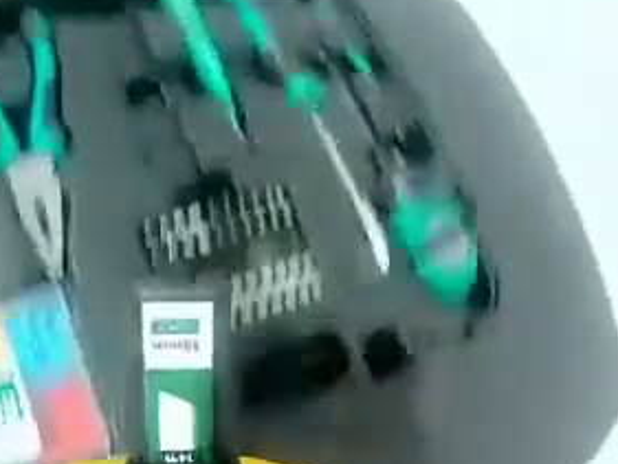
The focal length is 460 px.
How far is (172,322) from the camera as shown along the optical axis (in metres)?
0.107

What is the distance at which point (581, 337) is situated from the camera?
0.373 meters

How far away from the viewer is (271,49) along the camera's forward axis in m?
0.276

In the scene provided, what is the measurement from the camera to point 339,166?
0.264 metres

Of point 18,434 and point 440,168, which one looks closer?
point 18,434

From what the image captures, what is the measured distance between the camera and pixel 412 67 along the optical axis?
14.35 inches

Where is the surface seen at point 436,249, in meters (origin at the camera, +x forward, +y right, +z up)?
(0.269, 0.076, -0.010)

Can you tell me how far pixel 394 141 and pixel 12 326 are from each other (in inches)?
9.55

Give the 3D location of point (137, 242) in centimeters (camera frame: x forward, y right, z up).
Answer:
(19.7, -7.6, -0.5)

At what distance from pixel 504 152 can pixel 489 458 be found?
25.0 cm

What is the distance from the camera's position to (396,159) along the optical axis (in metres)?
0.289

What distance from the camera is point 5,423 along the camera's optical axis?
0.476 ft

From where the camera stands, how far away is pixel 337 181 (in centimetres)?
26.0

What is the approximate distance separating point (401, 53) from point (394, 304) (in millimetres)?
221

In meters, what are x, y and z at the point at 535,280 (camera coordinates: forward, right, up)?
(0.357, 0.193, -0.037)

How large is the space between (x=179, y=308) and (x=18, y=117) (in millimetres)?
157

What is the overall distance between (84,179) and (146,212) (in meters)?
0.033

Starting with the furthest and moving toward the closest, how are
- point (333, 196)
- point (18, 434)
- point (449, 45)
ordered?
1. point (449, 45)
2. point (333, 196)
3. point (18, 434)

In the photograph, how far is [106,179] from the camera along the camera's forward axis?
201 mm

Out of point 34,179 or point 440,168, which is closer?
point 34,179

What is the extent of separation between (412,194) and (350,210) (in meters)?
0.048

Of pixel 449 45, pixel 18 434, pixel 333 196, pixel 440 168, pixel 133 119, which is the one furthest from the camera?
pixel 449 45

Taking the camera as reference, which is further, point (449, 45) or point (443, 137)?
point (449, 45)
